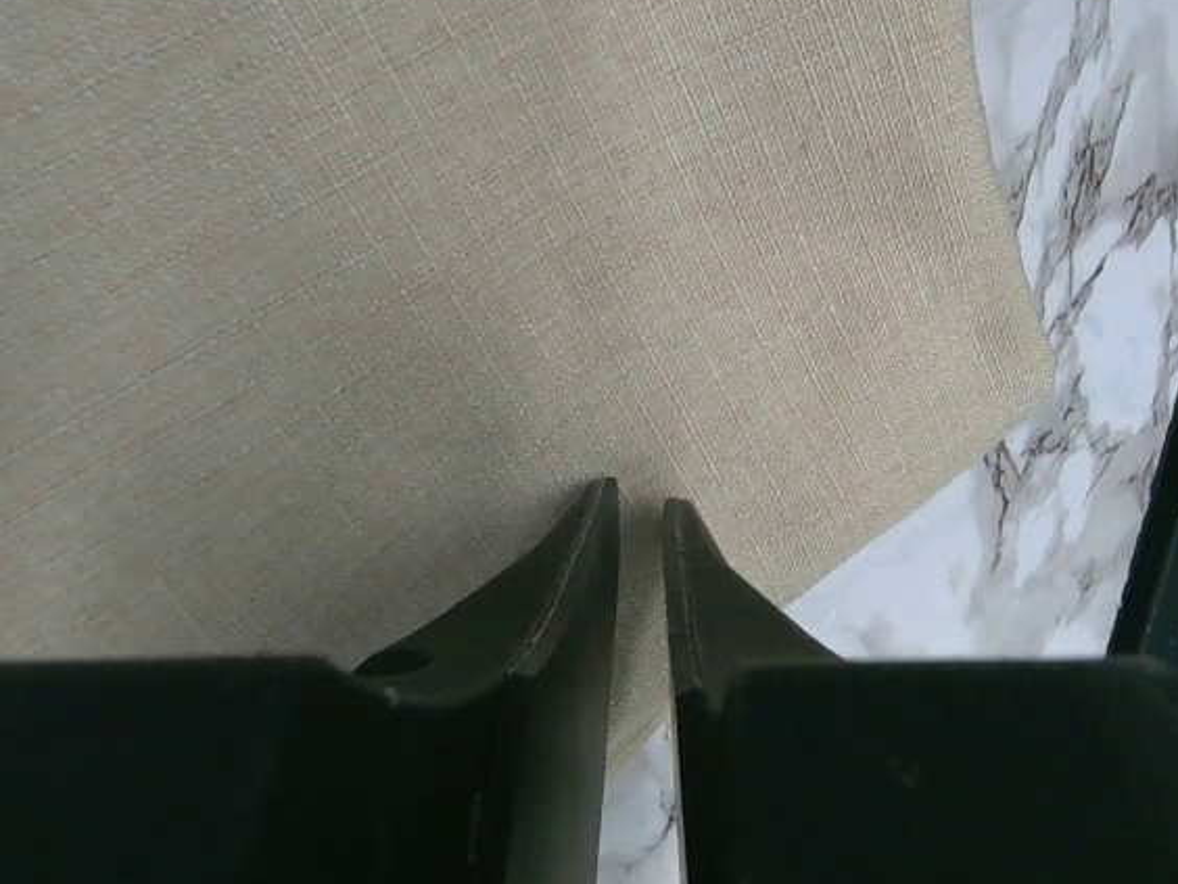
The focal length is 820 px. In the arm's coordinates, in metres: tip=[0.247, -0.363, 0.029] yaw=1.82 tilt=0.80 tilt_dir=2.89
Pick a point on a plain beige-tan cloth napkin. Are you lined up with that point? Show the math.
Plain beige-tan cloth napkin: pixel (420, 216)
Spot straight below the gripper: (627, 508)
Error right in the image ≈ -0.034 m
Error up in the image ≈ 0.053 m
Image right, in the arm's axes = (cos(yaw), sin(yaw)) = (cos(1.82), sin(1.82)) = (-0.247, 0.969)
Image up, in the arm's axes = (-sin(yaw), cos(yaw)) = (-0.969, -0.247)
Move = error right × image right + error up × image up = -0.034 × (-0.247, 0.969) + 0.053 × (-0.969, -0.247) = (-0.043, -0.046) m
Target = tip + move = (0.247, -0.363) + (-0.043, -0.046) = (0.204, -0.409) m
Length of the move = √((-0.043)² + (-0.046)²) = 0.063 m
Lined up (within 0.02 m)? 0.063 ≥ 0.02, so no
